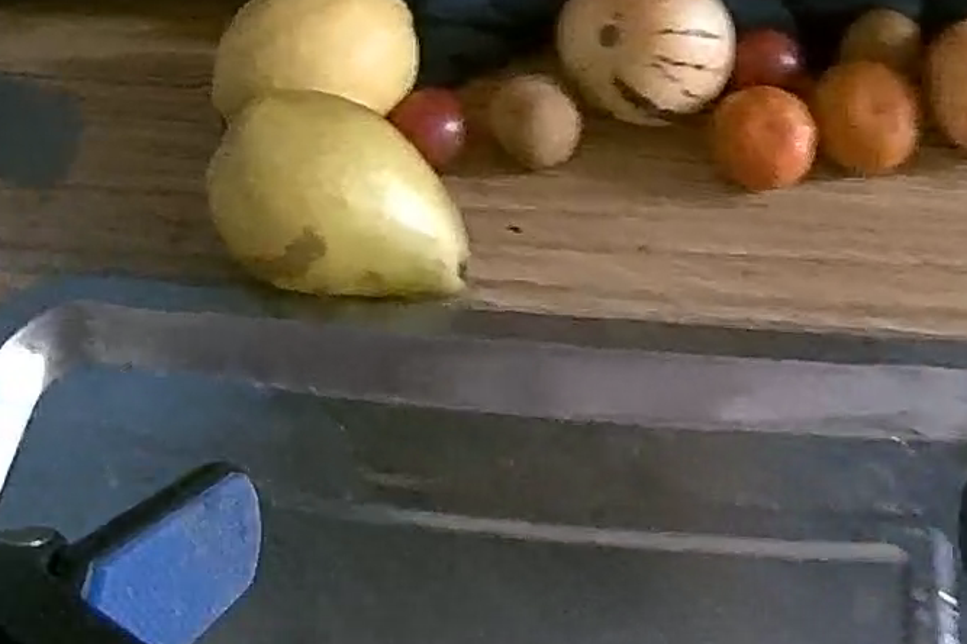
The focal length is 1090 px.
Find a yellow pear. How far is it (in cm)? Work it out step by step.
Position in the image: (325, 197)
Edge pixels: (208, 189), (452, 199)
Size in the image = sqrt((452 - 208)^2 + (199 - 189)^2) = 244 px
True size ≈ 6.2 cm
Distance = focal length * true size / size in the image = 1090 * 6.2 / 244 = 27.7 cm
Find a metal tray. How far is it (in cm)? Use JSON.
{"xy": [535, 538], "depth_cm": 24.1}
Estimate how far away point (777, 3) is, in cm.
33.4
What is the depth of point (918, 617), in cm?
22.5
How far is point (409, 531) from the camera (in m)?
0.24
